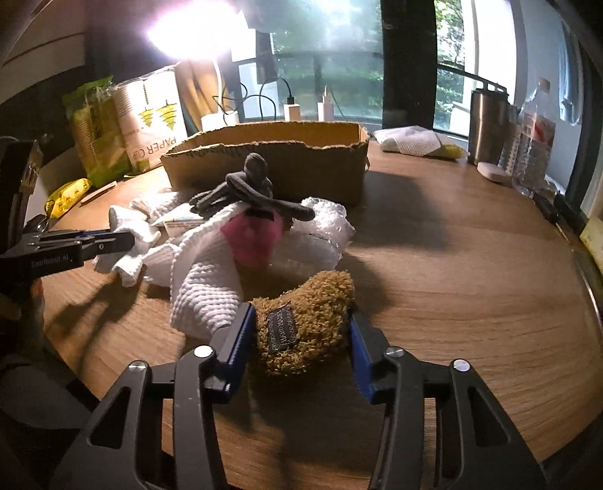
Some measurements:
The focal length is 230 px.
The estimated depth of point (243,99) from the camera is fifty centimetres.
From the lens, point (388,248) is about nineteen centimetres away.
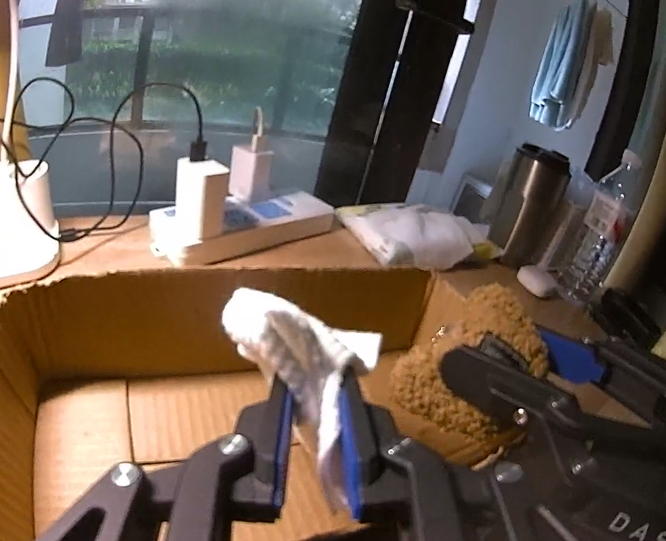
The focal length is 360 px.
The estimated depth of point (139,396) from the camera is sixteen centimetres.
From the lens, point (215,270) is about seventeen centimetres away.
